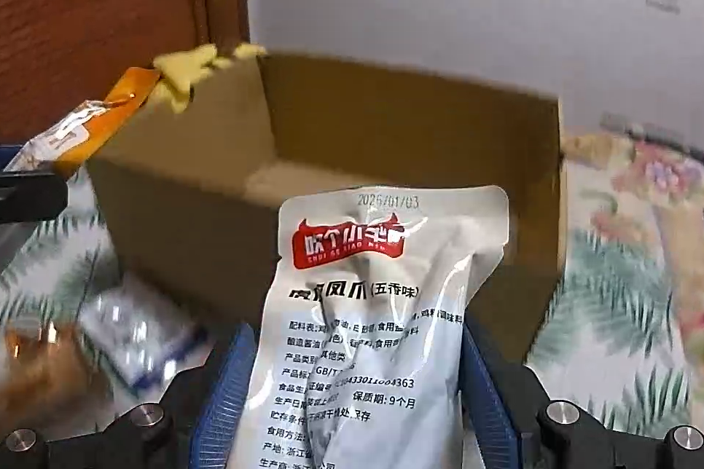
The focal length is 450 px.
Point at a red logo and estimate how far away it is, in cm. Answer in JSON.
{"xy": [313, 243], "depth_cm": 13.4}
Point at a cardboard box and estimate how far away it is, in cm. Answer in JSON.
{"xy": [191, 191], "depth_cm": 23.8}
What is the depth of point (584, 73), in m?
1.607
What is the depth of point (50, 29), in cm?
69.1
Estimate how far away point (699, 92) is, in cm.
139.7
